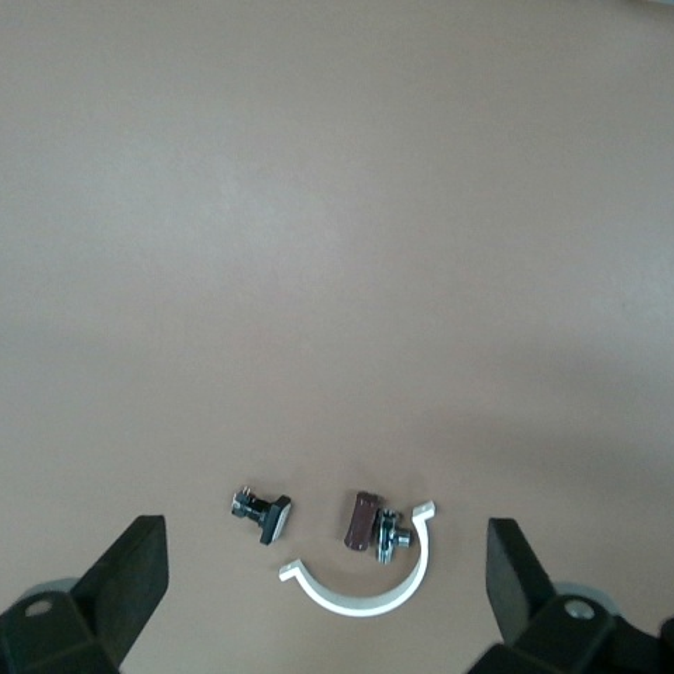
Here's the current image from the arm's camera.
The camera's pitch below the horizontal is 81°.
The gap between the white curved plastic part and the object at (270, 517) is 3.5 centimetres.
